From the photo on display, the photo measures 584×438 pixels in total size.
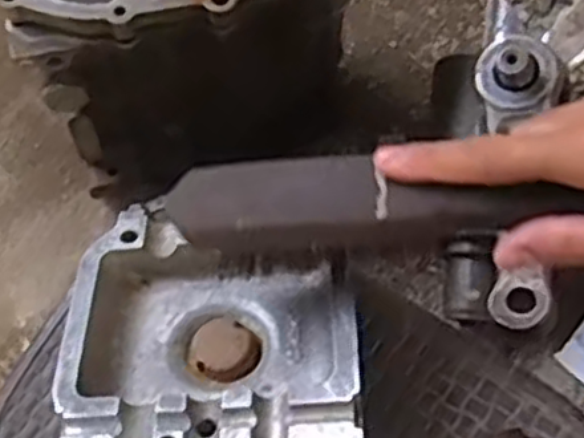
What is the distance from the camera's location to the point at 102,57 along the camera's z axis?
24.24 inches

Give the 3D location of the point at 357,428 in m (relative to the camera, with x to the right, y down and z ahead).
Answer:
(0.026, 0.084, 0.357)

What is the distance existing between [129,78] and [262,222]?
0.311m

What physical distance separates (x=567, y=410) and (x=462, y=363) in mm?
50

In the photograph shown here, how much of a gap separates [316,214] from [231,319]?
0.089 meters

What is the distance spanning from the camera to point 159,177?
769 mm

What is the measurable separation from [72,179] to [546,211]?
1.790ft

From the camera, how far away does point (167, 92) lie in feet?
2.233

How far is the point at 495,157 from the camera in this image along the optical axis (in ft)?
1.158

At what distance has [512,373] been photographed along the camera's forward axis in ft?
1.395

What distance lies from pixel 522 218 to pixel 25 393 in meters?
0.265

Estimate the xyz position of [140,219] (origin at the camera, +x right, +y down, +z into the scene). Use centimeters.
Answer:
(-7.9, 0.0, 45.0)

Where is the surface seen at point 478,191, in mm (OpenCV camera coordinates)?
(75, -11, 363)

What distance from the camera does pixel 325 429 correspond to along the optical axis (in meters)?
0.359

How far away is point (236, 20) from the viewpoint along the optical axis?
0.598 m

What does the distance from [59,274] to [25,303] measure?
0.129 feet

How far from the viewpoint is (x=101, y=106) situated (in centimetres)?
67.4

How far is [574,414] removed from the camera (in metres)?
0.413

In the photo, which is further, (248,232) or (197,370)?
(197,370)
